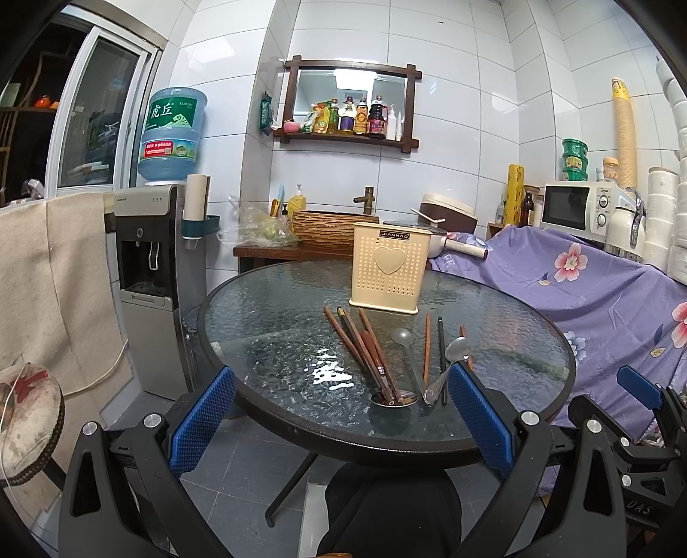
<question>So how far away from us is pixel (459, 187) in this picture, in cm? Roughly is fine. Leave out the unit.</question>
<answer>133</answer>
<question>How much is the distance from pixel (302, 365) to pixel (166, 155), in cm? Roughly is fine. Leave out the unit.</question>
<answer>93</answer>
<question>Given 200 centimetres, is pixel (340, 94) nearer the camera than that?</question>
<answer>Yep</answer>
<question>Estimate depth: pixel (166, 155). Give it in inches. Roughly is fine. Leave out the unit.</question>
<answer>28</answer>
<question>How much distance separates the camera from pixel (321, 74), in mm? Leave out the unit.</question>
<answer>1142</answer>
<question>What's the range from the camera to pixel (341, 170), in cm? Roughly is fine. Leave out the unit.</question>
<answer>133</answer>
